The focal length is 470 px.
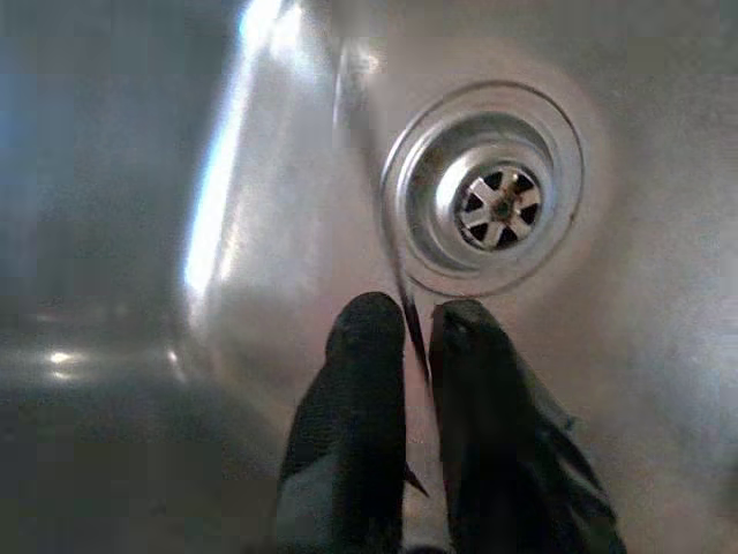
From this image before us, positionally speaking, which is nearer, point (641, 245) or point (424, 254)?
point (641, 245)

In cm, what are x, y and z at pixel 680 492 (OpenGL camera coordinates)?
(10.3, -7.1, -15.4)

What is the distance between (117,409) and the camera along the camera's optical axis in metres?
0.243

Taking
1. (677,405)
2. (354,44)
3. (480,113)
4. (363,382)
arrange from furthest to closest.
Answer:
(354,44)
(480,113)
(677,405)
(363,382)

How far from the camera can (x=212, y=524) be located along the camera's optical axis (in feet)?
0.645

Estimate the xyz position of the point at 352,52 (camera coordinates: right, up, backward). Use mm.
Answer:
(-12, 129, -262)

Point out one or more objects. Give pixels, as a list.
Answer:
- thin metal utensil [392, 255]

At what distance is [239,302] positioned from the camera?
0.937 ft

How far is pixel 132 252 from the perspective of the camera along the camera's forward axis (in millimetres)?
272

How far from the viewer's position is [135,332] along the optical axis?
0.883ft

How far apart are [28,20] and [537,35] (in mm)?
238

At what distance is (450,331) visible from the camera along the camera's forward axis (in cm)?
8.4

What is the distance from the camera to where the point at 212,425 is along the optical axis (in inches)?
10.05

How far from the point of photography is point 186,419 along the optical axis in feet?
0.835

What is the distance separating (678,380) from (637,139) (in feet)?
0.304

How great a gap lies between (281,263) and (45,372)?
132mm

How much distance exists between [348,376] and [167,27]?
0.268 m

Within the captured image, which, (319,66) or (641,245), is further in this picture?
(319,66)
